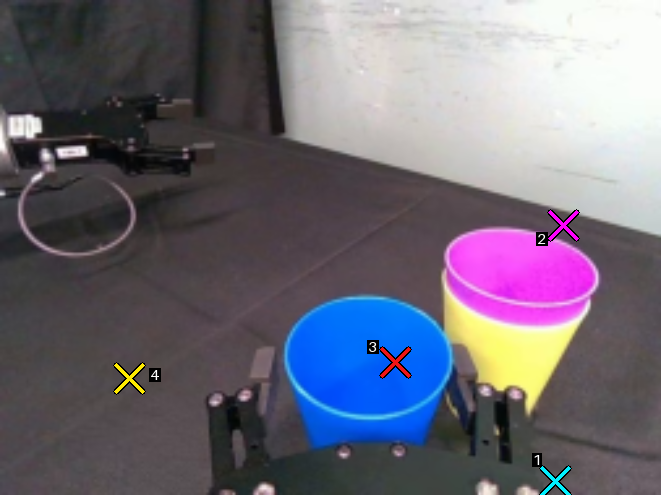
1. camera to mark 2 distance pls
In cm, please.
approx. 40.3 cm
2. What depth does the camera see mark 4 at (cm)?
approx. 24.9 cm
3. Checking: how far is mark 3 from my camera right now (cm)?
approx. 18.9 cm
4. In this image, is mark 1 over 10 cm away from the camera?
yep
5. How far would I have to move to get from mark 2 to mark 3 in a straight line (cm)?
approx. 30.3 cm
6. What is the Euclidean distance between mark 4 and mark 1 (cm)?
approx. 24.0 cm
